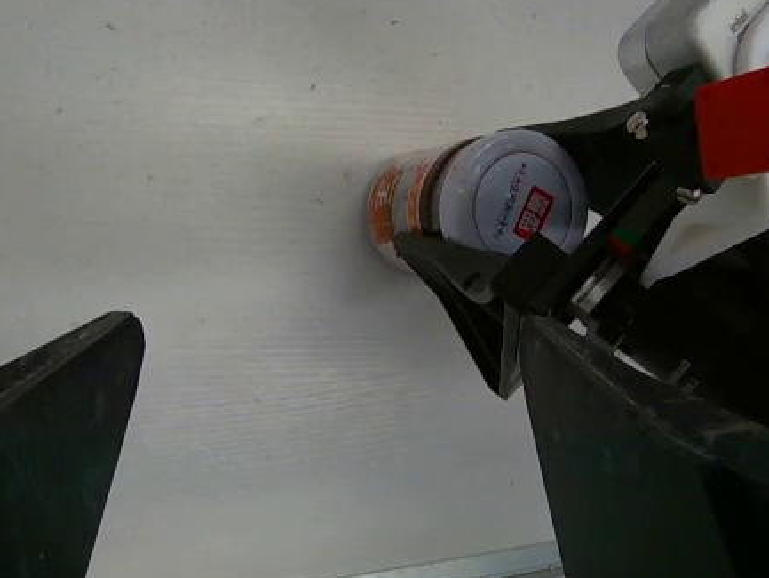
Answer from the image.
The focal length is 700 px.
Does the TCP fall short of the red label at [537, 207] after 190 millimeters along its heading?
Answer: no
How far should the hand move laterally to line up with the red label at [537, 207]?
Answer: 7.5 centimeters to the right
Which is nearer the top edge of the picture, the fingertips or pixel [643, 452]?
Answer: the fingertips
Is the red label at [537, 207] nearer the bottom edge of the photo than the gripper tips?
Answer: no
